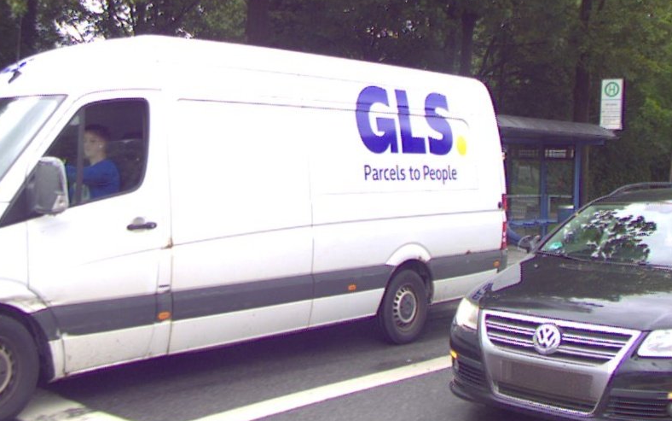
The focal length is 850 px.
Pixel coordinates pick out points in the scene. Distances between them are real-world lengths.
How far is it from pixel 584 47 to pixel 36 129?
21026 mm

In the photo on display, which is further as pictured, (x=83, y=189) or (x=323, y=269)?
(x=323, y=269)

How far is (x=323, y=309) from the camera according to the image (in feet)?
23.7

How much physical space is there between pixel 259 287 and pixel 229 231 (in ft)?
1.68

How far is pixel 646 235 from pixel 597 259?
158 centimetres

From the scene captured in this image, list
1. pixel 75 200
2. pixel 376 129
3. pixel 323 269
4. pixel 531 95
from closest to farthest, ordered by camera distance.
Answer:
1. pixel 75 200
2. pixel 323 269
3. pixel 376 129
4. pixel 531 95

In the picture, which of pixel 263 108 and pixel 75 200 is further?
pixel 263 108

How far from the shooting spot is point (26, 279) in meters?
5.06

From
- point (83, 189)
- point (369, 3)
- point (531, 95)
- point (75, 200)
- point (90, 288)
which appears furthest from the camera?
point (531, 95)

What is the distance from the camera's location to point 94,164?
18.7 ft

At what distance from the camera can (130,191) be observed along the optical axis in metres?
5.65

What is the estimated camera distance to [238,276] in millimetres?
6416

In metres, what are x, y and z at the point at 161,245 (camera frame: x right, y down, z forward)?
(-1.22, 0.24, 5.83)

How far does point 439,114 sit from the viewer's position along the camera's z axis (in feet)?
28.5

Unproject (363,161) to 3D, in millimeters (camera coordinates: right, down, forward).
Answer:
(222, -419, 7660)

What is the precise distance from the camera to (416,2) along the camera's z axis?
1888 centimetres

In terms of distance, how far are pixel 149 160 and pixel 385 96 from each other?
280 cm

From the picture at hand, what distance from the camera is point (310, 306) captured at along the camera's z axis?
7093mm

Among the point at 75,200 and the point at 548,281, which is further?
the point at 548,281

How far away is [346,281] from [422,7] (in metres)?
12.1

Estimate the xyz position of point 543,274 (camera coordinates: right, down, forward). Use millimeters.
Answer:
(1285, 383, 5680)

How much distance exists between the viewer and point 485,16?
65.8 ft

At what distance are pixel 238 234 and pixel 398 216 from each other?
204cm
